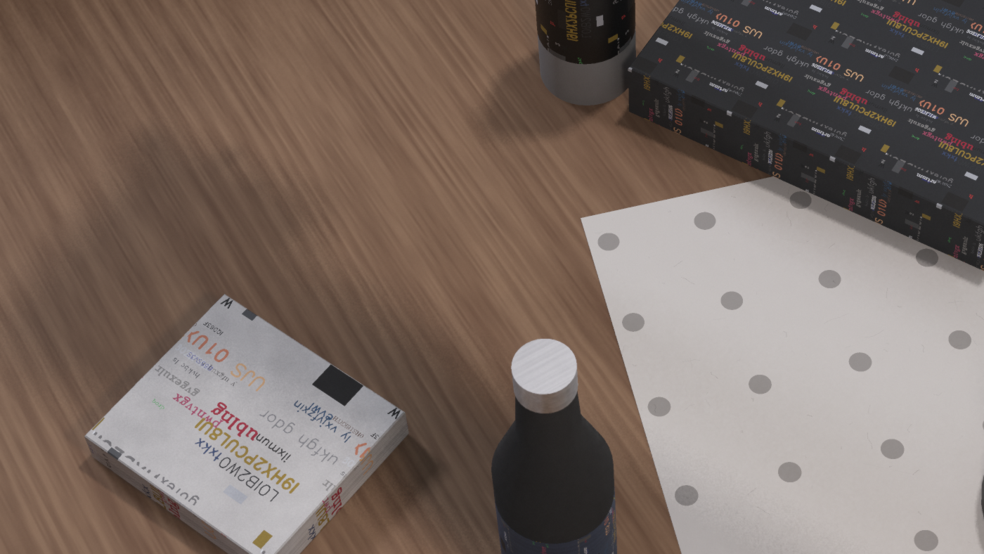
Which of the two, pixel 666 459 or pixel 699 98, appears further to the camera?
pixel 699 98

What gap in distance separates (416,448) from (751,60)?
31.1 cm

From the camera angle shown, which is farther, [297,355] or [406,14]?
[406,14]

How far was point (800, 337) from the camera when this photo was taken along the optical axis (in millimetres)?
1363

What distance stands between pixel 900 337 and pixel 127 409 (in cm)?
44.0

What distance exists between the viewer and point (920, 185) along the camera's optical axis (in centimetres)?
136.5

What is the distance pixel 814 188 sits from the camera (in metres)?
1.413

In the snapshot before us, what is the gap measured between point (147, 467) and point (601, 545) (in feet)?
0.902

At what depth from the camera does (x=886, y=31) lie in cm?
143.0

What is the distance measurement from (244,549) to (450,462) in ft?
0.419

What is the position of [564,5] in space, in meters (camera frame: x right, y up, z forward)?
(0.042, 0.159, 1.396)

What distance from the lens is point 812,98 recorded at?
1.405 m

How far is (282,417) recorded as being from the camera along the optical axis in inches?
52.24

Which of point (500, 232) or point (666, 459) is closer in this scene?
point (666, 459)

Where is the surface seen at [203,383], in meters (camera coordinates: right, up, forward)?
(-0.162, -0.060, 1.343)

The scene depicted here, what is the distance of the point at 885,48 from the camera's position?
4.669ft

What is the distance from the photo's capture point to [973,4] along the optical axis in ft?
4.717

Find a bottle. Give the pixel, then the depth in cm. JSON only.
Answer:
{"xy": [552, 463], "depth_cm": 113.0}
